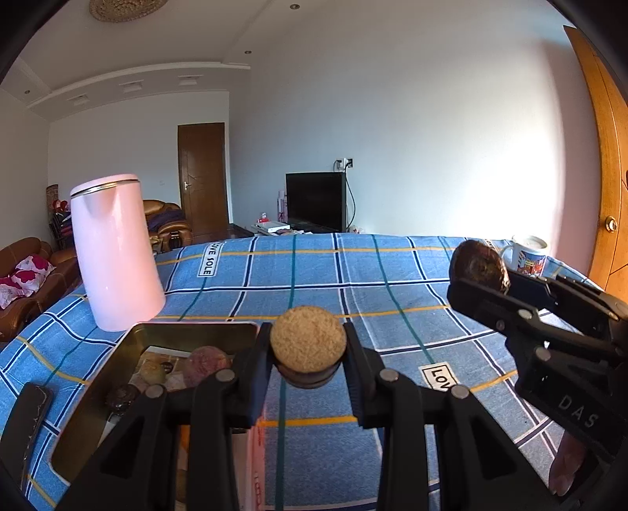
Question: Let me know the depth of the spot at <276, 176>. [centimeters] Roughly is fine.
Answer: 264 centimeters

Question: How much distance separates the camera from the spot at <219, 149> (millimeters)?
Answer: 3787 millimeters

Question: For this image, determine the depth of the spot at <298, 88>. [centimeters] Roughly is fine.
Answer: 191 centimeters

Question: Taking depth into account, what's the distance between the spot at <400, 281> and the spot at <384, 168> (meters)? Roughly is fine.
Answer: 1.31 meters

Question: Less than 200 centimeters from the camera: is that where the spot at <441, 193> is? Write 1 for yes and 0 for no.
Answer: 1

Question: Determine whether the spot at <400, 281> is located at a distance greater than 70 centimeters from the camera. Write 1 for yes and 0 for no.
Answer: 0

